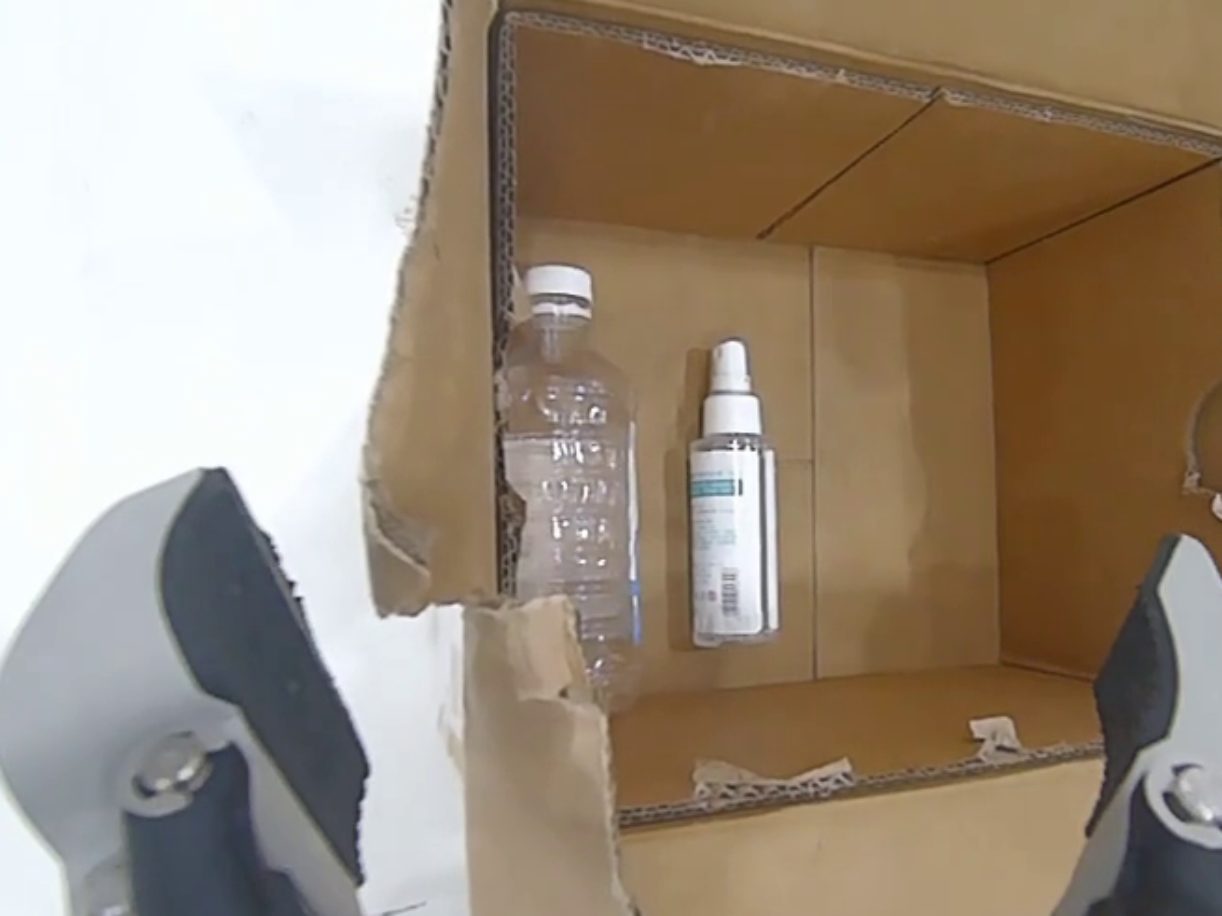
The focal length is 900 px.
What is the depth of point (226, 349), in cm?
36.0
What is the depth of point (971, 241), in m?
0.46
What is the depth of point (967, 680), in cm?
44.4
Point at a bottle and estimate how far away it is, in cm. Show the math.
Pixel: (735, 556)
Endpoints: (728, 340), (737, 642)
Apparent size = √((737 − 728)² + (642 − 340)²) = 302 px
Actual size ≈ 13.9 cm
Depth = focal length × actual size / apparent size = 900 × 13.9 / 302 = 41.4 cm
